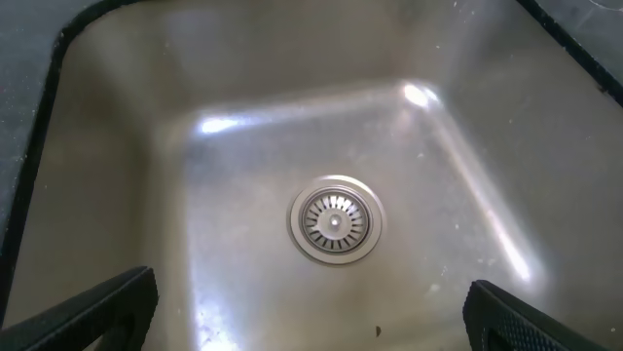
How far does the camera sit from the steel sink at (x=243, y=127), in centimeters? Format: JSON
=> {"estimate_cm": 45.3}
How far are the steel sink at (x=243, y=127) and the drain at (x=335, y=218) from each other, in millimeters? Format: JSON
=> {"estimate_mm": 183}
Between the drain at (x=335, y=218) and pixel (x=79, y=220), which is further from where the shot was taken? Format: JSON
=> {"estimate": "drain at (x=335, y=218)"}
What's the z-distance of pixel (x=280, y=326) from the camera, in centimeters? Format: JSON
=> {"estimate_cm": 33.6}
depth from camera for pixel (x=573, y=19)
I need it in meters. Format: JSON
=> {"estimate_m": 0.300}
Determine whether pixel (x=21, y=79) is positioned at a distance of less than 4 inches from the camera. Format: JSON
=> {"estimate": false}
